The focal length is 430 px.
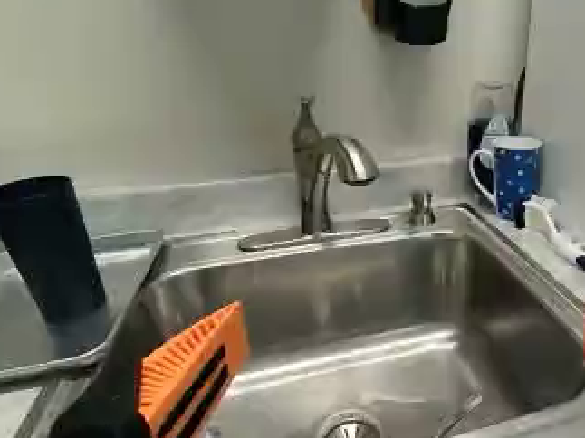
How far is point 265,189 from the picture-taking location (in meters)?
0.835

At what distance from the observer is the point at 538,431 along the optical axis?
1.166ft

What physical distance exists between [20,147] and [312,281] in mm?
501

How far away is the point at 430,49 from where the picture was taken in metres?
0.760

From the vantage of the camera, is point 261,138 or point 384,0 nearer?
point 384,0

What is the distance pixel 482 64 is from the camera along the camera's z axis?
2.511 feet

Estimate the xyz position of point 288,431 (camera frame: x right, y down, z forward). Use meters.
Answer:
(-0.002, 0.320, 0.678)

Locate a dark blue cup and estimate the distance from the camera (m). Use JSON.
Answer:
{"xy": [47, 248], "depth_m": 0.605}

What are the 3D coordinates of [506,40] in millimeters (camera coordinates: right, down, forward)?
(396, -340, 746)

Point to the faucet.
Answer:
(332, 167)

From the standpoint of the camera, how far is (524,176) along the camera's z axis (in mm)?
691

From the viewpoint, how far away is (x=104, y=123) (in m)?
0.805

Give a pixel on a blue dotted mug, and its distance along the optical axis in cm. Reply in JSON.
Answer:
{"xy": [513, 176], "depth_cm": 69.8}

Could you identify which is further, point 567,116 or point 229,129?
point 229,129

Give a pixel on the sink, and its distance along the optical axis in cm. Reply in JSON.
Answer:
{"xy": [343, 370], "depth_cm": 74.8}

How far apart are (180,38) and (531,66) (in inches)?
23.46

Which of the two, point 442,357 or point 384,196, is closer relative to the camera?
point 442,357

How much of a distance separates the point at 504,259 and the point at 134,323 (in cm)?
52.7

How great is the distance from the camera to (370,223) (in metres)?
0.795

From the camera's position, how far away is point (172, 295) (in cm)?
73.6

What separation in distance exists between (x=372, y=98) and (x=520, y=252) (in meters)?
0.390
